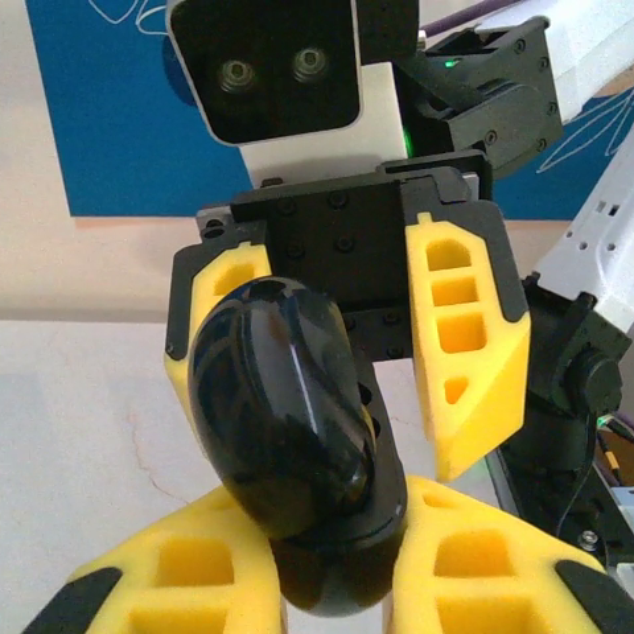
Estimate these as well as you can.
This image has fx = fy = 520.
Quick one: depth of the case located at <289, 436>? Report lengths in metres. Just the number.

0.061

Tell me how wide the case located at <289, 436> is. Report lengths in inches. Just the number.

0.9

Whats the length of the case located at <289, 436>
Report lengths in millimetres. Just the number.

34

